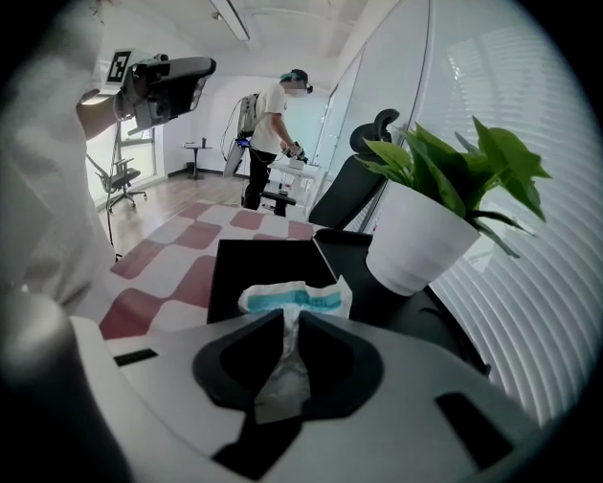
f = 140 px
1. Now determine: pixel (348, 281) or the shallow black rectangular box located at (255, 271), which is farther from the camera?
the shallow black rectangular box located at (255, 271)
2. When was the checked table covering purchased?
The photograph cannot show when the table covering was purchased.
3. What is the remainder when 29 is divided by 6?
Five
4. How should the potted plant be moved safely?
Keep it upright, holding the pot
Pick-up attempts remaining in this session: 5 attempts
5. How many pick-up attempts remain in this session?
5 attempts
6. From this vantage point, how far off is the round white plant pot located at (416, 236)?
10.1cm
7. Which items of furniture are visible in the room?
Tables and office chairs
